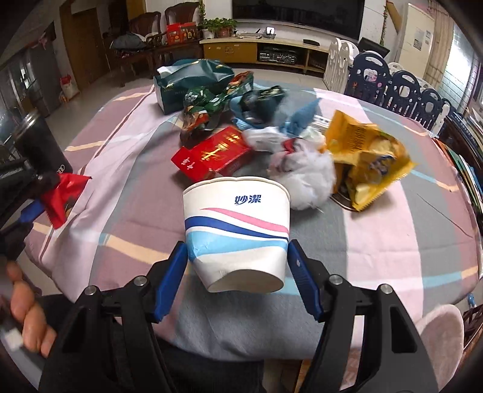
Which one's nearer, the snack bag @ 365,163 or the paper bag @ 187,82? the snack bag
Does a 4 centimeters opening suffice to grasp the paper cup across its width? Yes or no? no
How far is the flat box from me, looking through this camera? 21.9 centimeters
